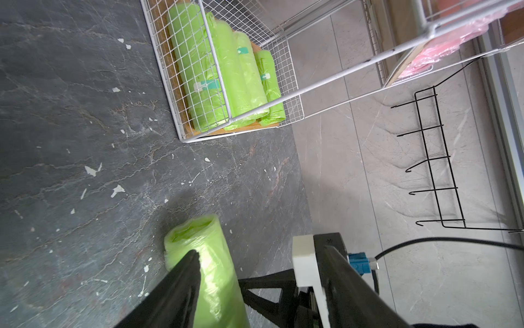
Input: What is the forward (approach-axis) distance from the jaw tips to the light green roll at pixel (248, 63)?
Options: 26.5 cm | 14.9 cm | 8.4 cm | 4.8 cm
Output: 26.5 cm
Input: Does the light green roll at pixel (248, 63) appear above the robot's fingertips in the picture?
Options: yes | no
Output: yes
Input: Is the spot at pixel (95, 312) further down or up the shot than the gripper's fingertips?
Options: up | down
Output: down
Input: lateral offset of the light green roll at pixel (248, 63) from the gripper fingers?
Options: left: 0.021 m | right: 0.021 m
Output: left: 0.021 m
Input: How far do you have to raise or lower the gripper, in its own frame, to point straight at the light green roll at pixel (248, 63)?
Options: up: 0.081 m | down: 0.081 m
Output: up: 0.081 m
